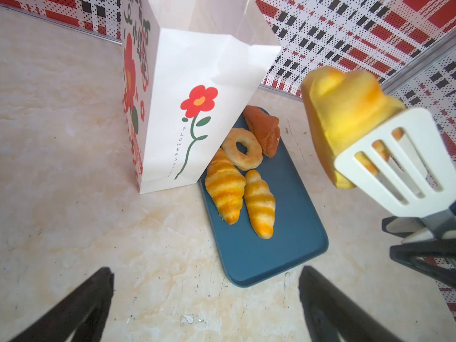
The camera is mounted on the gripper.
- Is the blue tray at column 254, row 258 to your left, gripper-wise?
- no
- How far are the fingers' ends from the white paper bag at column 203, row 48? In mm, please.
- roughly 139 mm
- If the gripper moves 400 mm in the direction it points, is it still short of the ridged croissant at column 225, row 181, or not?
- no
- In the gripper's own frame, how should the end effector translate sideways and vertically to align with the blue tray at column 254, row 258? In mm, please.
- 93 mm right, 212 mm down
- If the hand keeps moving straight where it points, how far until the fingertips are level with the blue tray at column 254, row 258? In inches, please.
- roughly 7.4 in
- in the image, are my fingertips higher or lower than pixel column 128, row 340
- higher
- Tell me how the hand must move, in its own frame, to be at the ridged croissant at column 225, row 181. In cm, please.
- 4.0 cm right, 9.0 cm down, 24.6 cm forward
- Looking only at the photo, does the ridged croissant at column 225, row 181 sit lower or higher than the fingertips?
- higher
